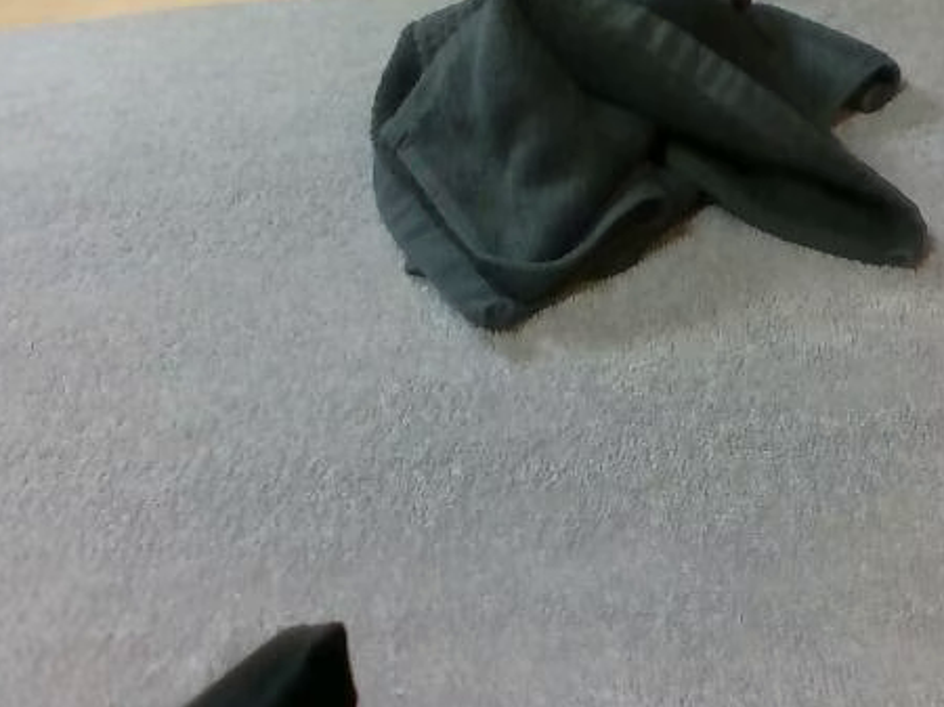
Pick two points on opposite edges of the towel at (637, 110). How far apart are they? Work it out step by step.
Actual span ≈ 22.9 cm
Edges: (372, 152), (899, 70)
Apparent span = √((899 - 372)² + (152 - 70)²) = 533 px
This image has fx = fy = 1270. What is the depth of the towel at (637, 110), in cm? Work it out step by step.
Depth = focal length × actual span / apparent span = 1270 × 22.9 / 533 = 54.6 cm
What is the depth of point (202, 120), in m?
0.62
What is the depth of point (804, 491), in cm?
41.4
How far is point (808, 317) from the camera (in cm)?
47.1
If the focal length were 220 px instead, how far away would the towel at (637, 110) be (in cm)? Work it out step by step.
Depth = focal length × actual span / apparent span = 220 × 22.9 / 533 = 9.5 cm
